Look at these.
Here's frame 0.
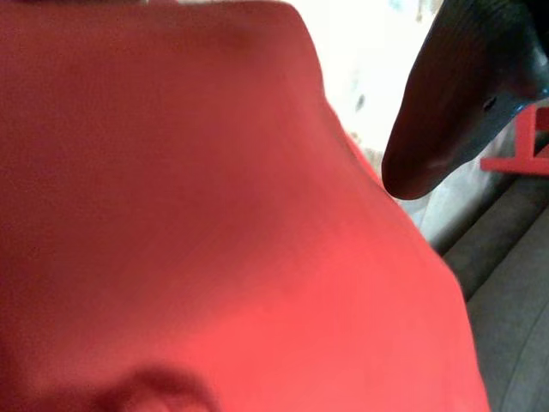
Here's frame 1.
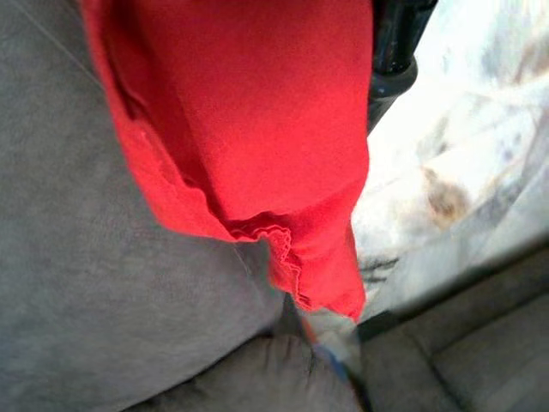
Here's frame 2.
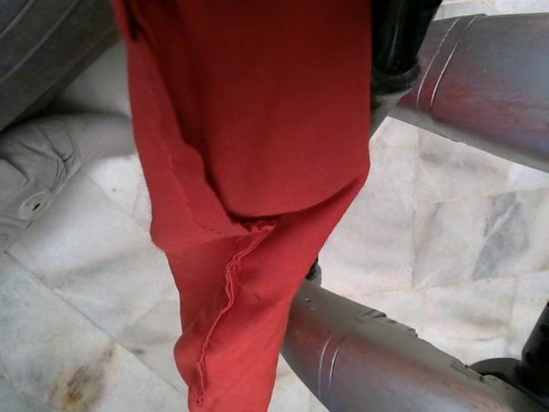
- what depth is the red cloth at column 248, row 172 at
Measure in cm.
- I'd estimate 6.6 centimeters.
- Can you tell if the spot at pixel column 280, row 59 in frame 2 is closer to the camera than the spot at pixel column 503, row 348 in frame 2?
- Yes.
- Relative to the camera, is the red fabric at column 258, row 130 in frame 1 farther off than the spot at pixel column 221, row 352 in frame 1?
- No.
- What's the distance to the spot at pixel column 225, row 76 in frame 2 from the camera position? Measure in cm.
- 6.3 centimeters.
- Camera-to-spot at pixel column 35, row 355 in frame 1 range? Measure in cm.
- Depth: 34.8 centimeters.
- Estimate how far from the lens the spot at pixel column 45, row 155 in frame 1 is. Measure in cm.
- I'd say 27.3 centimeters.
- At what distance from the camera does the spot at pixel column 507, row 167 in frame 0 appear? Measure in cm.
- 98.5 centimeters.
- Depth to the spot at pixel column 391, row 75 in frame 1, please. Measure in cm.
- I'd say 6.3 centimeters.
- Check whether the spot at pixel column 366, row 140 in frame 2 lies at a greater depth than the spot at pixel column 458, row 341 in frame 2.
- No.
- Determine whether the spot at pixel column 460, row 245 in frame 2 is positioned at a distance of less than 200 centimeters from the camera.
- Yes.
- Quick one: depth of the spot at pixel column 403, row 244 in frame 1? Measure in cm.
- Around 103.6 centimeters.
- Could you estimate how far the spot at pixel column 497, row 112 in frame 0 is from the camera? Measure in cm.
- 6.1 centimeters, roughly.
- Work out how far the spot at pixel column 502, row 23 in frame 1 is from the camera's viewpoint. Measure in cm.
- The depth is 75.4 centimeters.
